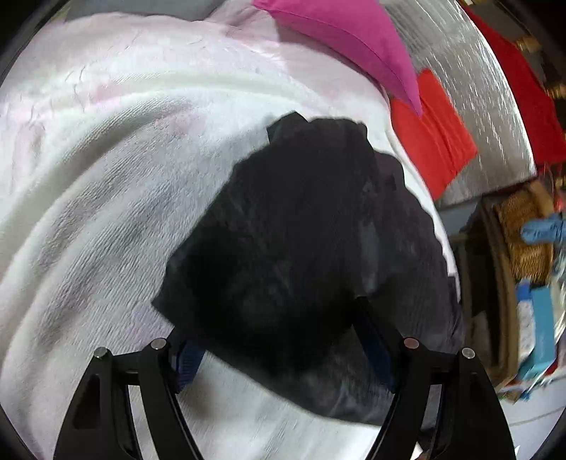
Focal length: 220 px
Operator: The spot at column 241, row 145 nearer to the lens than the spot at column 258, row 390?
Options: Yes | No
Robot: No
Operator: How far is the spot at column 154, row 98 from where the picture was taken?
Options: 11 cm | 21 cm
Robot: 11 cm
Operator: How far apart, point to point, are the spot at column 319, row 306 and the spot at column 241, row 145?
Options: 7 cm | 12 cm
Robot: 12 cm
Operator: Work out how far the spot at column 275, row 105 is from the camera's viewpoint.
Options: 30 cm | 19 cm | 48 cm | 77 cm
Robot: 19 cm
